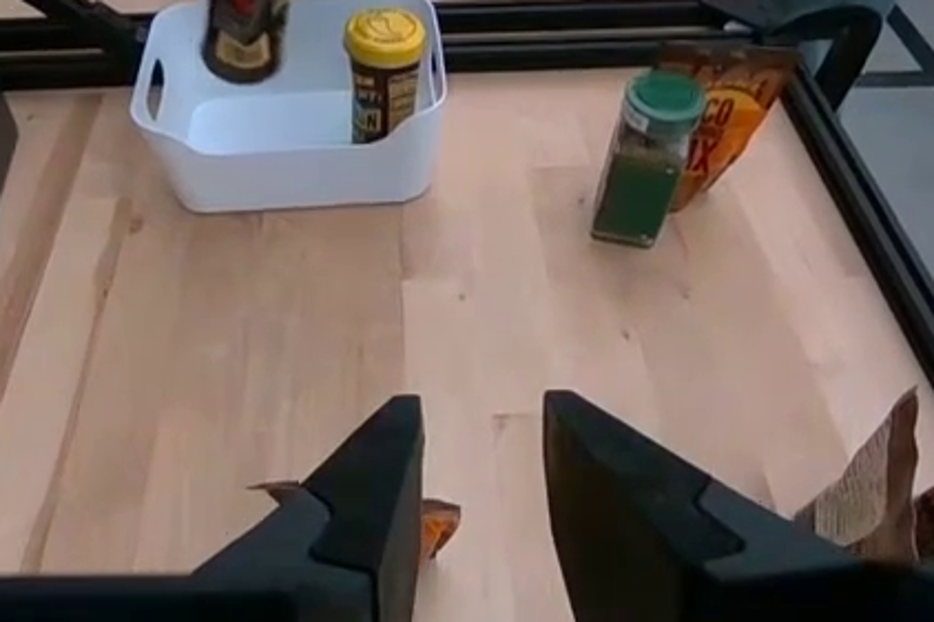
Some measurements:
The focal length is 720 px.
**Question:** If the two objects switched spots, which would shift right in the camera's view, the packet at (742, 74) or the yellow-lidded jar at (388, 36)? Format: JSON
**Answer:** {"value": "the yellow-lidded jar"}

**Question:** Which side of the packet at (742, 74) is the yellow-lidded jar at (388, 36) not on, right or left? Format: JSON
**Answer:** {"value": "right"}

**Question:** On which side should I place a label so it sits over the green-lidded jar at (662, 102), right or left? Format: JSON
**Answer:** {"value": "right"}

